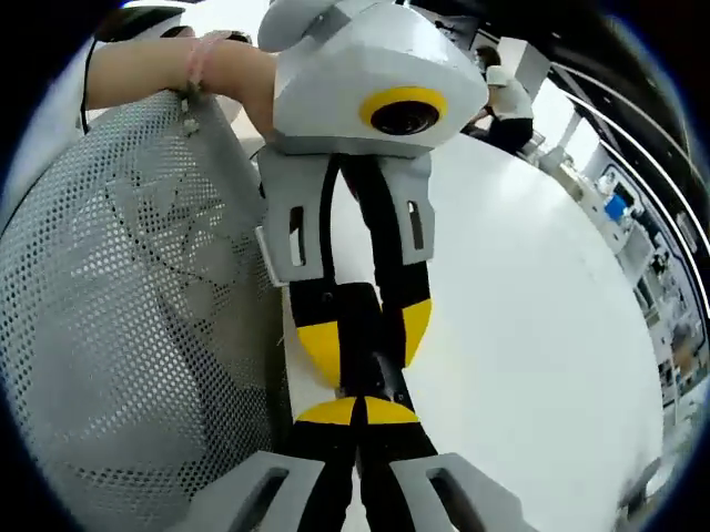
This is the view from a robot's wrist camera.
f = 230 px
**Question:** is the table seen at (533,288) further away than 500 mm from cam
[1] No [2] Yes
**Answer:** [1] No

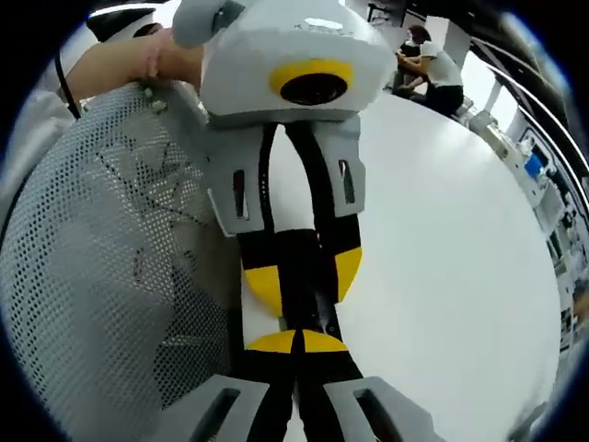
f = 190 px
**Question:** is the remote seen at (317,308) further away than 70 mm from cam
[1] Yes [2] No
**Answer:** [1] Yes

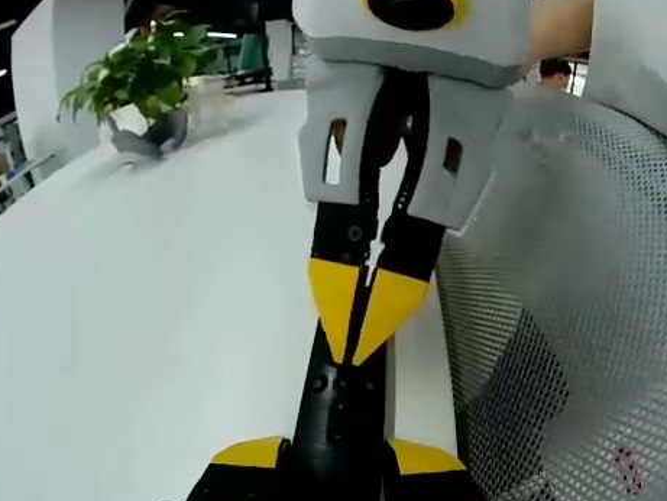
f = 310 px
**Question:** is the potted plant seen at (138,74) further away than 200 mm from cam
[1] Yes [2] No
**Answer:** [1] Yes

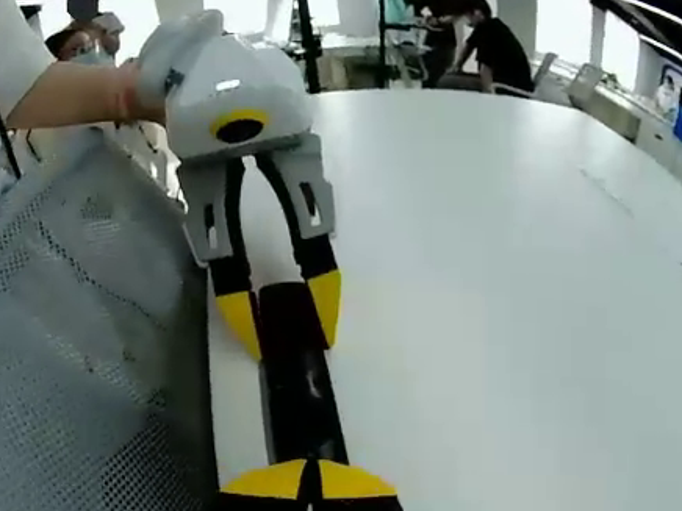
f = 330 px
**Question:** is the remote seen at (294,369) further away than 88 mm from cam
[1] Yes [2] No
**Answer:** [1] Yes

